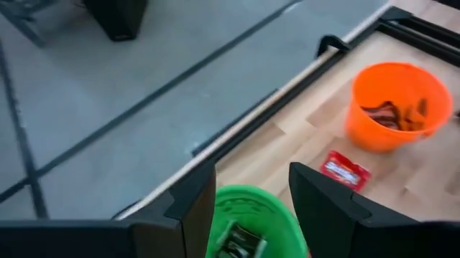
how far away is the green bucket at pixel column 248, row 205 from the camera in this shot
Say it as you would aloud.
Answer: thirty-six centimetres
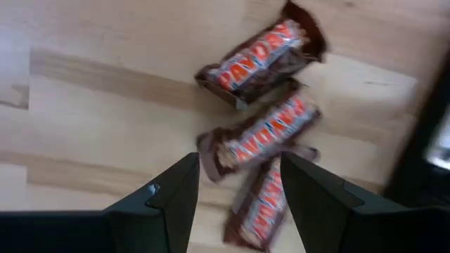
how far away is the brown PayDay bar at pixel column 288, row 46 from the camera in this shot
Say it as you would aloud.
Answer: fourteen centimetres
